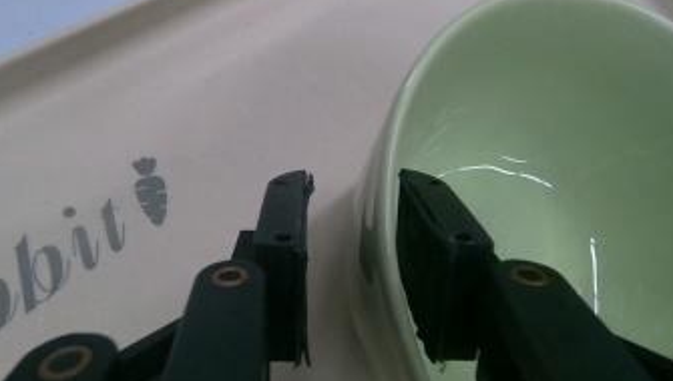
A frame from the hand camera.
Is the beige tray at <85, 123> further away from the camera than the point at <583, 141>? No.
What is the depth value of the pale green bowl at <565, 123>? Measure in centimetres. 13.8 cm.
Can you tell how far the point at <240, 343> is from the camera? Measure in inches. 2.2 in.
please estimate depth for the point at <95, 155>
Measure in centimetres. 11.7 cm.
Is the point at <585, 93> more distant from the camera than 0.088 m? Yes.
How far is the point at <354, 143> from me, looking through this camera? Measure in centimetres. 14.6 cm.
